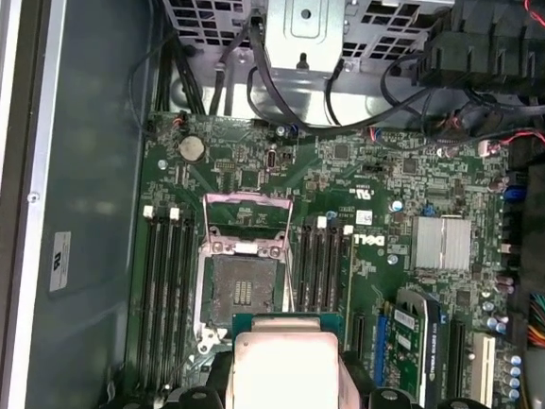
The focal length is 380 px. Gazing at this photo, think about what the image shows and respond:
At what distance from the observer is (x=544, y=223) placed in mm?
268

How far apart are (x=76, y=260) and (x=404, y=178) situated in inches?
9.88

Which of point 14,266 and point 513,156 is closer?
point 14,266

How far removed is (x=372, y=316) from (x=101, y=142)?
241 millimetres

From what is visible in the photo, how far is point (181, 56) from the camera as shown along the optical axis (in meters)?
0.321

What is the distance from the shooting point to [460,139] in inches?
12.35

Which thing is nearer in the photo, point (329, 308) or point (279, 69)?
point (279, 69)

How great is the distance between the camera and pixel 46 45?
0.515ft

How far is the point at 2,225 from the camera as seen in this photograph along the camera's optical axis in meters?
0.151

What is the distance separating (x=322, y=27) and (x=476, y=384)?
29.3cm

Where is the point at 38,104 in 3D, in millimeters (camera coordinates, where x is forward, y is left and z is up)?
(156, 99, 42)

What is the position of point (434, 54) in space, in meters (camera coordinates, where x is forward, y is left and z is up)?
(0.244, -0.105, 0.097)

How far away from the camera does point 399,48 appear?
305mm

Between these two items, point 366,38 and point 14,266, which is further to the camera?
point 366,38

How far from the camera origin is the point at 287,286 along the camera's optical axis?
0.995ft

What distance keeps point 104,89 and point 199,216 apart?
0.399ft

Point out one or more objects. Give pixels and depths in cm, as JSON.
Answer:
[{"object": "small square silver-topped cpu", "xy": [285, 372], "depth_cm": 14.7}, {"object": "green motherboard", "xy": [408, 170], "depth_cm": 31.5}]

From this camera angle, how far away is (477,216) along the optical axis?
314mm
